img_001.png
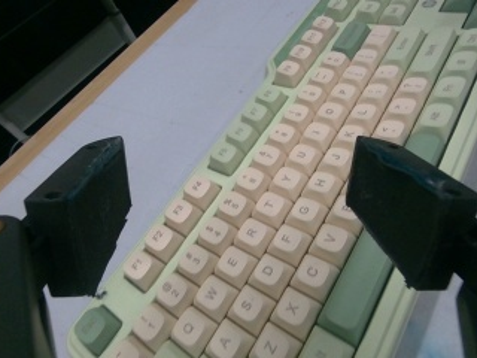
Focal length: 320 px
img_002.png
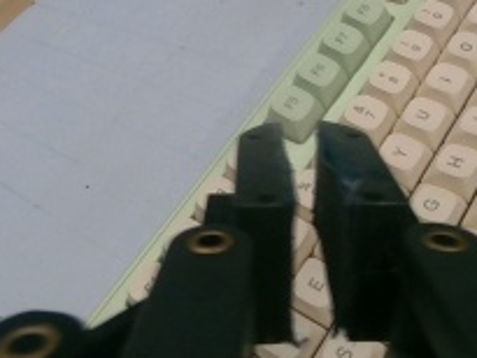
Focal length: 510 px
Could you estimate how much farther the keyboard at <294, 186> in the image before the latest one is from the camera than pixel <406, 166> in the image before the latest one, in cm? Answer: about 9.7 centimetres
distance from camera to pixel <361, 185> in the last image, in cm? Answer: about 8.8 centimetres
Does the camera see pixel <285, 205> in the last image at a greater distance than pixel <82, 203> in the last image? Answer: no
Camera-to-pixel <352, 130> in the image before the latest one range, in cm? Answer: about 19.5 centimetres
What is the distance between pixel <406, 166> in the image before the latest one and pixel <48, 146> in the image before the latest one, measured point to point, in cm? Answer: about 39.0 centimetres
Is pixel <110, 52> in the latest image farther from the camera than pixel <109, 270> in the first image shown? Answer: yes
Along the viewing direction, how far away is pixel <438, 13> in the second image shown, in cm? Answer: about 20.5 centimetres
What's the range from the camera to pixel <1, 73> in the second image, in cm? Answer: about 34.1 centimetres
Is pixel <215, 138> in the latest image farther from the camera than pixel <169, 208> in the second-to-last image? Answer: yes
